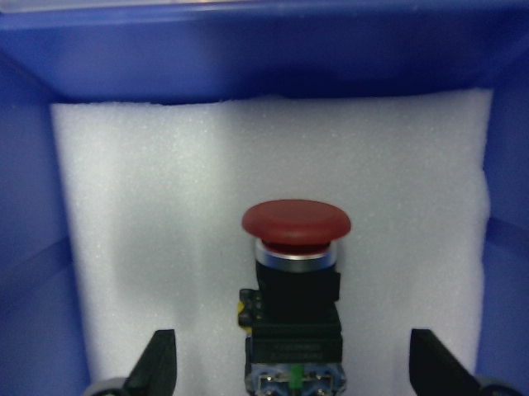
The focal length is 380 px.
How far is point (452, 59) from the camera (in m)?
0.136
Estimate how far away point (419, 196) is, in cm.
15.9
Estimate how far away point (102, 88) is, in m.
0.143
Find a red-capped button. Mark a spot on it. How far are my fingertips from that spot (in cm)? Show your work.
Where the fingertips would meet: at (296, 336), depth ≈ 16.0 cm
Red-capped button: at (302, 224), depth ≈ 12.5 cm
Ahead = object depth - fingertip depth = 12.5 - 16.0 = -3.5 cm
Right of the fingertips ≈ -0.1 cm
Down from the fingertips ≈ -4.9 cm
Straight-line distance = sqrt(ahead^2 + right^2 + down^2) = sqrt((-3.5)^2 + (-0.1)^2 + (-4.9)^2) = 6.0 cm
